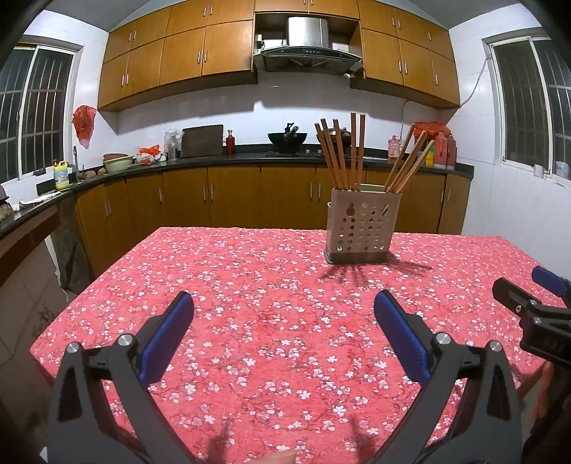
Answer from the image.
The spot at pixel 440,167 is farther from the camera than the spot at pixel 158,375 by 1445 mm.
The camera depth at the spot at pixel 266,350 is 225 mm.
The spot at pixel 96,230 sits 1113 mm from the camera.
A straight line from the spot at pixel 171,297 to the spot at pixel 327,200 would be 1383 mm long.
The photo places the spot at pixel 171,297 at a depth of 302 mm.
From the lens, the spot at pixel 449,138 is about 1558 mm away.
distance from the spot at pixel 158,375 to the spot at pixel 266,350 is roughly 184 mm
